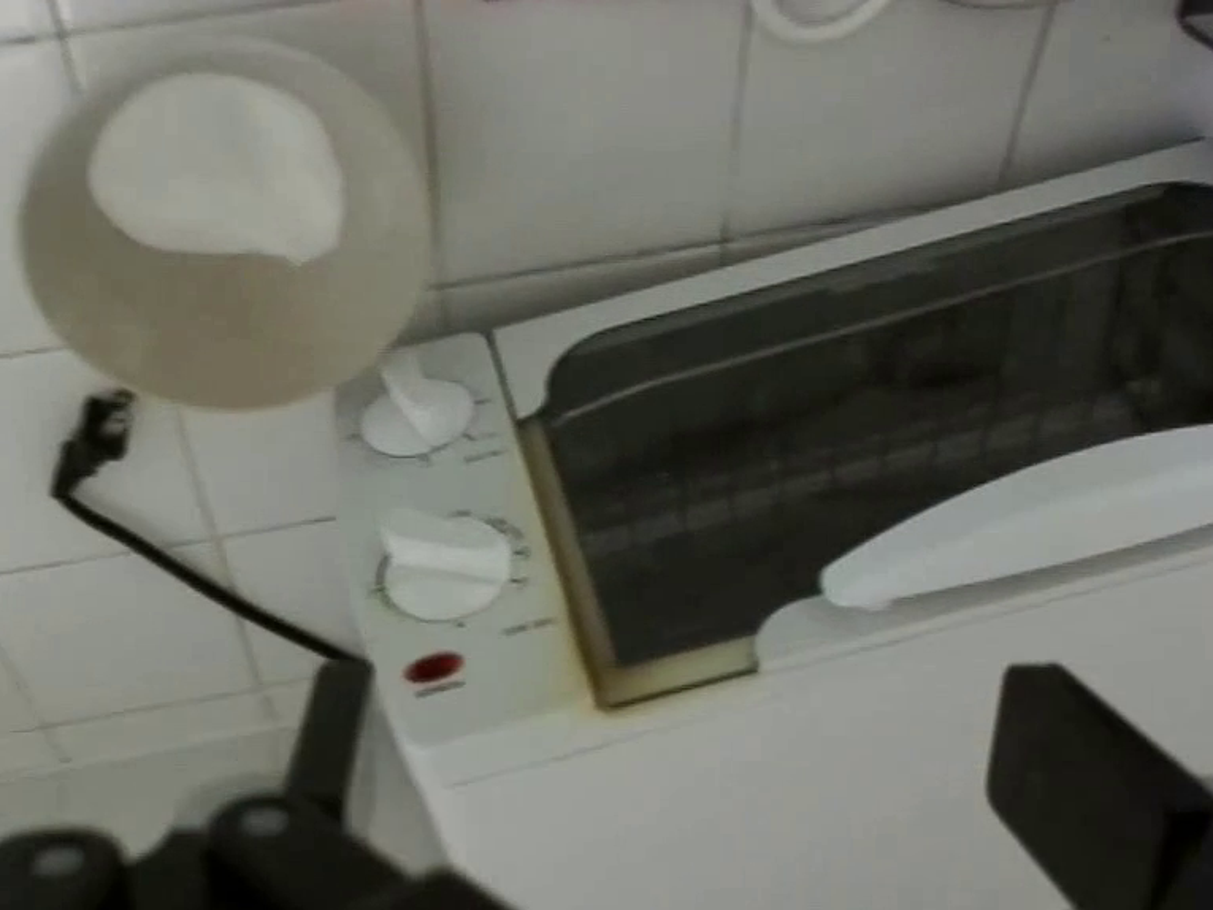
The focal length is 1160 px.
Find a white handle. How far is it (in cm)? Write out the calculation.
Position in the image: (1099, 514)
Edge pixels: (1082, 451), (1110, 552)
Span in pixels = √((1110 − 1082)² + (552 − 451)²) = 105 px
Real span ≈ 2.8 cm
Depth = focal length × real span / span in pixels = 1160 × 2.8 / 105 = 30.9 cm
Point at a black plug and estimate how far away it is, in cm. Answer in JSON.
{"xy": [94, 438], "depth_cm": 45.8}
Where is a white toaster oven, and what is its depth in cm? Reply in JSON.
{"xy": [658, 826], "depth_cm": 36.8}
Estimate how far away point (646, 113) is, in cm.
41.4
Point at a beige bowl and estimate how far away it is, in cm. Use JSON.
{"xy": [213, 343], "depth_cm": 40.3}
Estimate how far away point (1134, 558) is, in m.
0.32
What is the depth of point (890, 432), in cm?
51.4
